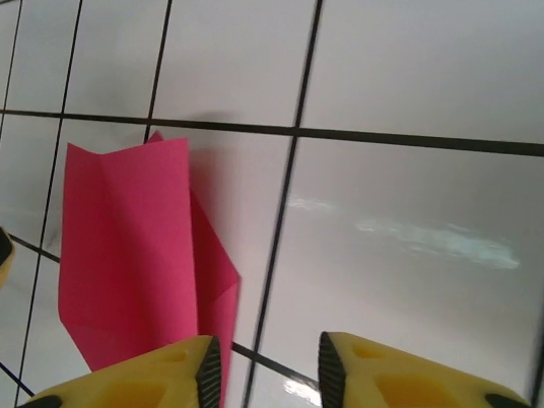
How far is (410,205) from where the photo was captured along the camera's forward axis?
0.473ft

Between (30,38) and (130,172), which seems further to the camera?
(30,38)

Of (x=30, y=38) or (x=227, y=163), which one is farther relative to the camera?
(x=30, y=38)

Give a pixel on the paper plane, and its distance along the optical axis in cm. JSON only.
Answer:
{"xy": [130, 244], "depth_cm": 19.8}

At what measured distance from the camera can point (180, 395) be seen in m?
0.064

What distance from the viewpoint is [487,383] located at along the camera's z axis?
67 mm

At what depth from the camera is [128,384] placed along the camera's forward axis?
7.0 cm

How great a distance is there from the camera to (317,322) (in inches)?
6.33

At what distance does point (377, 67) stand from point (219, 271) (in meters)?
0.112

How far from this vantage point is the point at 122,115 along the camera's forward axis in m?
0.244

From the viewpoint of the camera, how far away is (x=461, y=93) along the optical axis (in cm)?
13.8

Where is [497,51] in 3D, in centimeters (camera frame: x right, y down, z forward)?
(7.4, -5.0, 13.2)

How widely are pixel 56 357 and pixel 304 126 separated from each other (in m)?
0.231

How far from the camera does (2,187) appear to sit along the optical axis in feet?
1.090

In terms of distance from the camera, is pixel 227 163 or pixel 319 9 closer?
pixel 319 9

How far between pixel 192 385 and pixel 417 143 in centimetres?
11.4

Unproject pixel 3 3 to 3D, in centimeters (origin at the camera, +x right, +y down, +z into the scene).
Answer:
(-24.6, -18.4, 35.9)

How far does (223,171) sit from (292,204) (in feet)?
0.141
